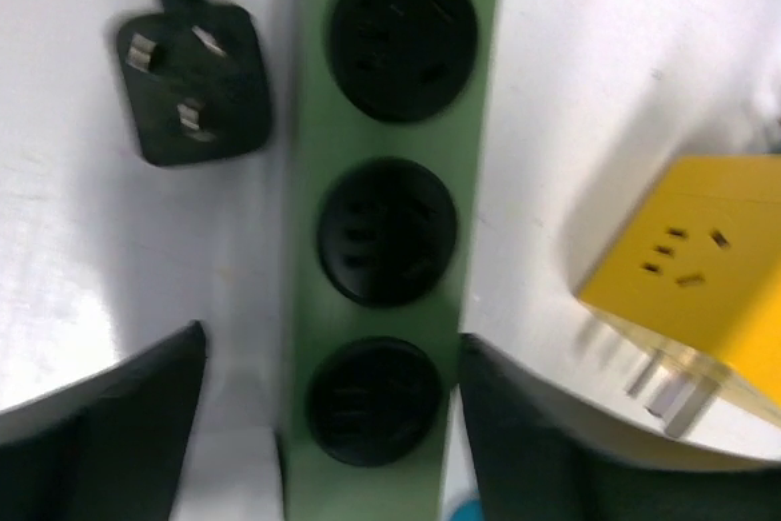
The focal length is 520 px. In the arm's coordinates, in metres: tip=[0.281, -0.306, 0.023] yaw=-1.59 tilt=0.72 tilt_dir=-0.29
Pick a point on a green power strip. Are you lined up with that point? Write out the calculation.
Green power strip: at (346, 509)
Going straight down, the gripper lands at: (331, 341)
Error right in the picture ≈ 0.002 m
Error up in the picture ≈ -0.044 m
Picture right, in the arm's axes = (cos(yaw), sin(yaw)) = (cos(-1.59), sin(-1.59)) = (-0.019, -1.000)
Picture up, in the arm's axes = (-sin(yaw), cos(yaw)) = (1.000, -0.019)
Move = error right · picture right + error up · picture up = 0.002 · (-0.019, -1.000) + (-0.044) · (1.000, -0.019) = (-0.044, -0.001) m
Target = tip + move = (0.281, -0.306) + (-0.044, -0.001) = (0.237, -0.307) m
Length of the move = √((-0.044)² + (-0.001)²) = 0.044 m
Lined up (within 0.02 m)? 0.044 ≥ 0.02, so no
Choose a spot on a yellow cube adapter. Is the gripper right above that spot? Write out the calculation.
Yellow cube adapter: at (688, 282)
Going straight down, the gripper lands at: (331, 341)
Error right in the picture ≈ 0.096 m
Error up in the picture ≈ 0.018 m
Picture right, in the arm's axes = (cos(yaw), sin(yaw)) = (cos(-1.59), sin(-1.59)) = (-0.019, -1.000)
Picture up, in the arm's axes = (-sin(yaw), cos(yaw)) = (1.000, -0.019)
Move = error right · picture right + error up · picture up = 0.096 · (-0.019, -1.000) + 0.018 · (1.000, -0.019) = (0.016, -0.096) m
Target = tip + move = (0.281, -0.306) + (0.016, -0.096) = (0.297, -0.402) m
Length of the move = √(0.016² + (-0.096)²) = 0.097 m
Lined up (within 0.02 m)? 0.097 ≥ 0.02, so no
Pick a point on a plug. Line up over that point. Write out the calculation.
Plug: at (191, 66)
Going straight down, the gripper lands at: (331, 341)
Error right in the picture ≈ -0.034 m
Error up in the picture ≈ 0.070 m
Picture right, in the arm's axes = (cos(yaw), sin(yaw)) = (cos(-1.59), sin(-1.59)) = (-0.019, -1.000)
Picture up, in the arm's axes = (-sin(yaw), cos(yaw)) = (1.000, -0.019)
Move = error right · picture right + error up · picture up = -0.034 · (-0.019, -1.000) + 0.070 · (1.000, -0.019) = (0.071, 0.033) m
Target = tip + move = (0.281, -0.306) + (0.071, 0.033) = (0.352, -0.273) m
Length of the move = √(0.071² + 0.033²) = 0.078 m
Lined up to begin with (within 0.02 m)? 0.078 ≥ 0.02, so no
